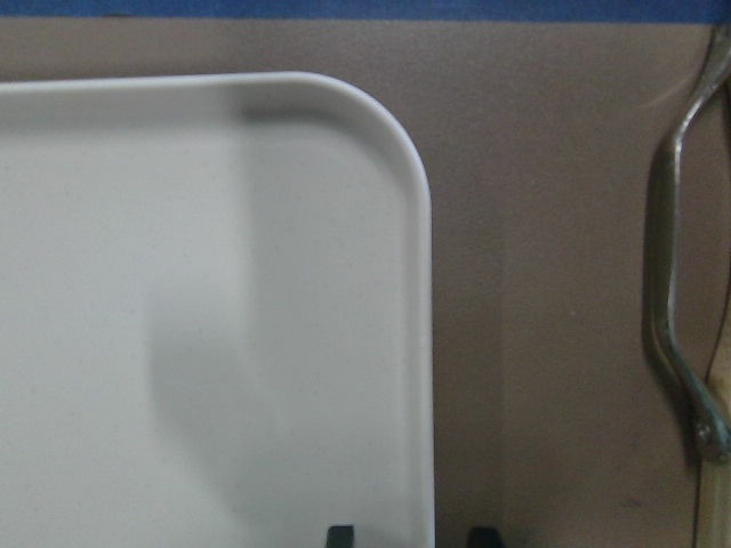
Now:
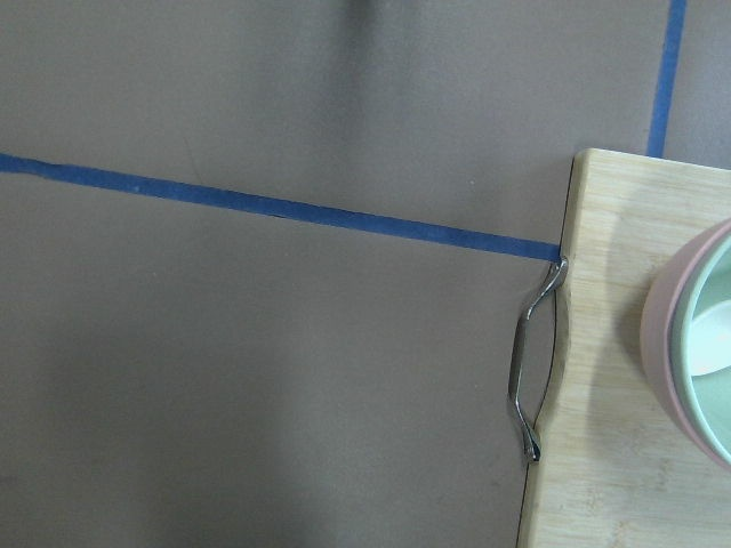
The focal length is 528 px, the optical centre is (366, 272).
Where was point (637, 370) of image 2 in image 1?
out of view
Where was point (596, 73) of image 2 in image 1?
out of view
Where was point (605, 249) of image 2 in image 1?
out of view
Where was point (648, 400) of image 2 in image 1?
out of view
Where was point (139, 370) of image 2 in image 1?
out of view
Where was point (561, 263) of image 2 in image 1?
out of view
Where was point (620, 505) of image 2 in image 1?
out of view
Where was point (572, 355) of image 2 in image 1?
out of view
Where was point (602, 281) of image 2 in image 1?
out of view
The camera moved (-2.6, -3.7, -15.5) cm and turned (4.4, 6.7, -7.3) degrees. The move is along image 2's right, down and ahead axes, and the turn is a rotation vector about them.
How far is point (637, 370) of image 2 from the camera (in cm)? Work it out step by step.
In image 1: out of view, so can't triangulate
Depth ≈ 29.6 cm
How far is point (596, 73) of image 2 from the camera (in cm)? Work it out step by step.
In image 1: out of view, so can't triangulate
Depth ≈ 30.9 cm
